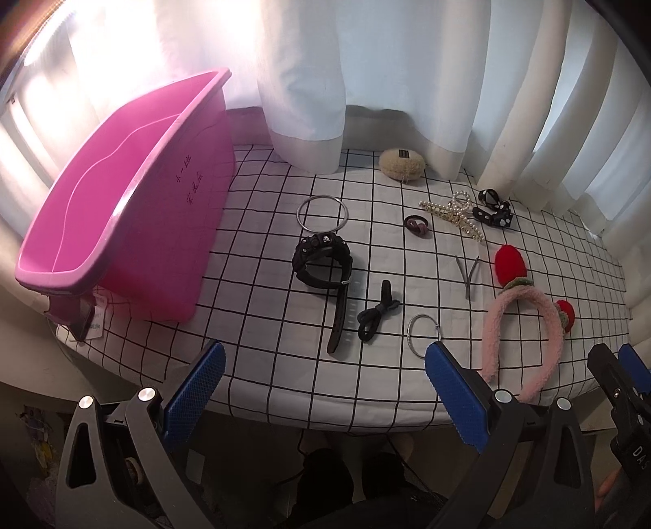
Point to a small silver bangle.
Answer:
(424, 335)

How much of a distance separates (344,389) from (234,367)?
126 millimetres

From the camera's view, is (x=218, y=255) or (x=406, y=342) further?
(x=218, y=255)

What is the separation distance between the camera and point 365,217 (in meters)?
0.350

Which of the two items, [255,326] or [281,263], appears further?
[281,263]

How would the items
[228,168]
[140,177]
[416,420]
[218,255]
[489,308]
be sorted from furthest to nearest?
[228,168] > [218,255] > [489,308] > [416,420] > [140,177]

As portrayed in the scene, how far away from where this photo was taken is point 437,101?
0.890 ft

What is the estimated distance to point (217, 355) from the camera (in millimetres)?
99

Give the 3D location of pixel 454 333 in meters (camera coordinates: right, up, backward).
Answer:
(0.159, -0.076, -0.274)

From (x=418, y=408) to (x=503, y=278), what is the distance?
0.209m

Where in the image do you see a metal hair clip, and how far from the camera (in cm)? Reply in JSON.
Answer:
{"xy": [467, 274], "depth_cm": 30.9}

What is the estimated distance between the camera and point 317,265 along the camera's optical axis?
317 mm

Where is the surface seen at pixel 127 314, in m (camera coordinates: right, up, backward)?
(-0.298, -0.064, -0.285)

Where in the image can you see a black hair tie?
(376, 315)

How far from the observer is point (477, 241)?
33.2 cm

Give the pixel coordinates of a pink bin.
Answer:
[118,204]

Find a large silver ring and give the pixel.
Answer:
[322, 210]

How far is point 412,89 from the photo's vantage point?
0.972 feet

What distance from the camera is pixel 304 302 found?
296mm

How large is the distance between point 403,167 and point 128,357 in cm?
50.1

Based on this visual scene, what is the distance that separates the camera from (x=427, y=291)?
0.980 ft

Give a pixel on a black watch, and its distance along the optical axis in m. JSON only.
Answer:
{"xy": [326, 260], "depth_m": 0.321}

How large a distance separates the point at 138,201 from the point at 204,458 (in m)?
1.104
